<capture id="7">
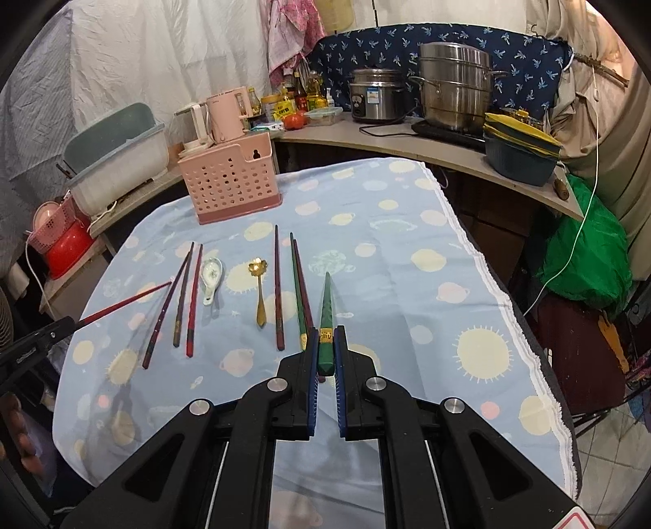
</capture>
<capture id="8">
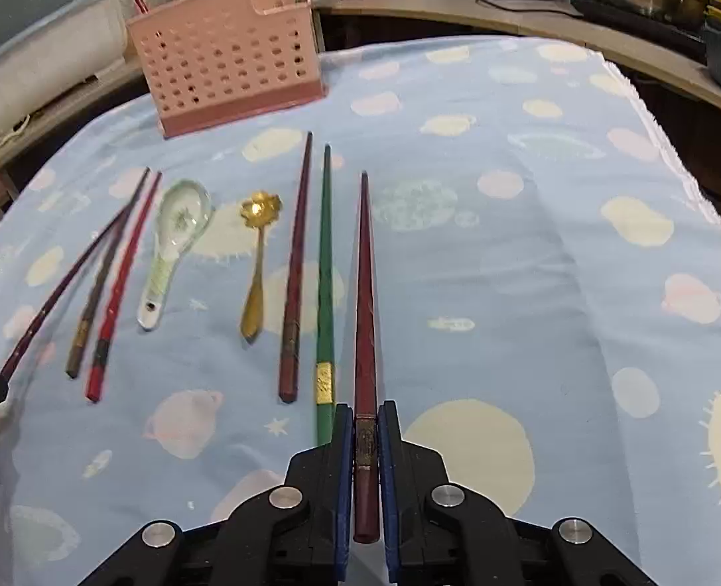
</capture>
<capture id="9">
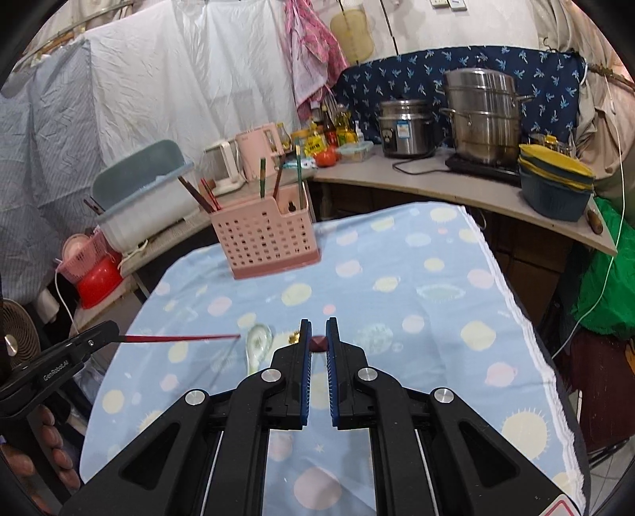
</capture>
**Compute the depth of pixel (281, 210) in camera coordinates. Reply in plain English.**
Approximately 19.0 inches.

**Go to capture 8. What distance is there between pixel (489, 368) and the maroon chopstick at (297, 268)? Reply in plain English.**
The distance is about 4.6 inches.

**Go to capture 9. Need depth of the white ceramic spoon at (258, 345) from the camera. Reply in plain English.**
I'd estimate 13.1 inches.

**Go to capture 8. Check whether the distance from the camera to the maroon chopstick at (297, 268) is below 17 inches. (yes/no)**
Yes.

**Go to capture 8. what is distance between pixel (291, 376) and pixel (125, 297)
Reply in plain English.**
The distance is about 5.6 inches.

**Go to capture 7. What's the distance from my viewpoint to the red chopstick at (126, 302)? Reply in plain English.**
13.7 inches, roughly.

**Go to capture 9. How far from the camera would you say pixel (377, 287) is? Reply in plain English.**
Depth: 14.8 inches.

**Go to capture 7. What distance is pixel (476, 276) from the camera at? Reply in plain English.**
Roughly 11.3 inches from the viewpoint.

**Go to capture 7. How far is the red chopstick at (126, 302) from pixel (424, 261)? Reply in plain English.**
About 19.6 inches.

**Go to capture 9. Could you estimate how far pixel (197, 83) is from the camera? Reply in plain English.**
Maybe 30.3 inches.

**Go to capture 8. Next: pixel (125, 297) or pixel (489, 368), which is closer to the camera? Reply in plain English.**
Pixel (489, 368) is closer to the camera.

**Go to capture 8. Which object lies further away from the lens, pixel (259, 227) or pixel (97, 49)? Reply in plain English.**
I think pixel (97, 49).

